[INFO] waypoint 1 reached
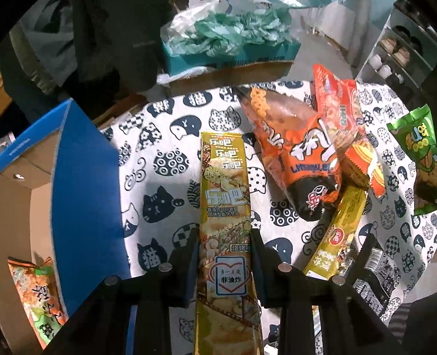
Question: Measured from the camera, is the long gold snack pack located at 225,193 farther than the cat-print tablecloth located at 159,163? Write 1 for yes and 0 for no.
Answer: 0

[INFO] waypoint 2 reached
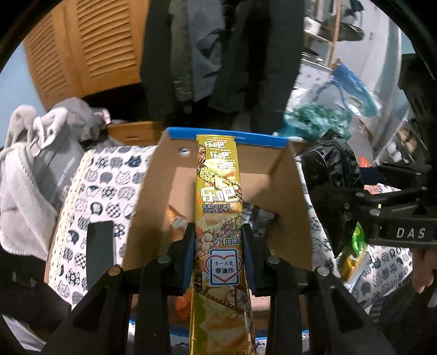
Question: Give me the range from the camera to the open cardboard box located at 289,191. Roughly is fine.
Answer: roughly 10 inches

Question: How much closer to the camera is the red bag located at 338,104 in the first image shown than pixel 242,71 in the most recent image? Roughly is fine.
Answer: 11 inches

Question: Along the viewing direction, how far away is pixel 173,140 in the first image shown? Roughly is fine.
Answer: roughly 8 inches

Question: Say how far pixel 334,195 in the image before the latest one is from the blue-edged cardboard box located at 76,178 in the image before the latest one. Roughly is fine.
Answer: roughly 9 inches

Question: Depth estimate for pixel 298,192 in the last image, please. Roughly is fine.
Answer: roughly 9 inches

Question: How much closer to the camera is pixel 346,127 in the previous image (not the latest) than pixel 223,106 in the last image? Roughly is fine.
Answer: 14 inches

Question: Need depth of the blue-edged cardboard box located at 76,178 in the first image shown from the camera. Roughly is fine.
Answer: roughly 4 inches

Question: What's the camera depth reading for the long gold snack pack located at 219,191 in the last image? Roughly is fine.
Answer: roughly 5 inches

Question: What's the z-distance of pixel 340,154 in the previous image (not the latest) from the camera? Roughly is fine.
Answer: roughly 6 inches

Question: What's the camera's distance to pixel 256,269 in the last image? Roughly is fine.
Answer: roughly 3 inches

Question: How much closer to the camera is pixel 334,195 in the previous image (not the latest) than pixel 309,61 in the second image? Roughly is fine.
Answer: 15 inches

